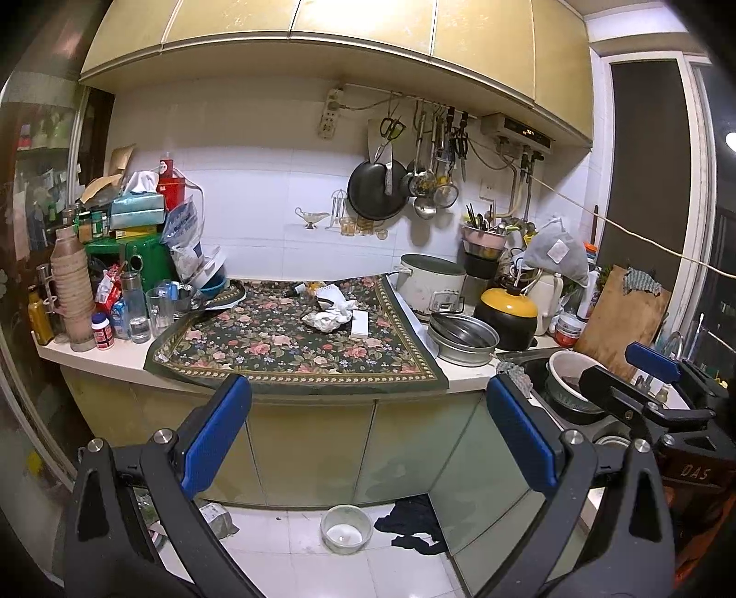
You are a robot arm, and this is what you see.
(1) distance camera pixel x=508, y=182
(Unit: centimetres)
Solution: 113.0 centimetres
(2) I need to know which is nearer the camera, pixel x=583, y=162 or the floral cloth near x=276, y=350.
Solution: The floral cloth near x=276, y=350
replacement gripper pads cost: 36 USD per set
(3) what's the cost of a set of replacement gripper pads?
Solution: A set of replacement gripper pads costs 36 USD.
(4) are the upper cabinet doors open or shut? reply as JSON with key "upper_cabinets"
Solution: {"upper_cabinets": "shut"}
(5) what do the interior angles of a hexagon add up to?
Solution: 720 degrees
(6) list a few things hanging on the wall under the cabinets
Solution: black pan, scissors, ladles
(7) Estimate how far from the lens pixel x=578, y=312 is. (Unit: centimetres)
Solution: 98.1 centimetres
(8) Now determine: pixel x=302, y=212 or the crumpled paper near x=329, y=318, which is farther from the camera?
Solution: Pixel x=302, y=212
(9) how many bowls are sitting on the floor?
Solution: one
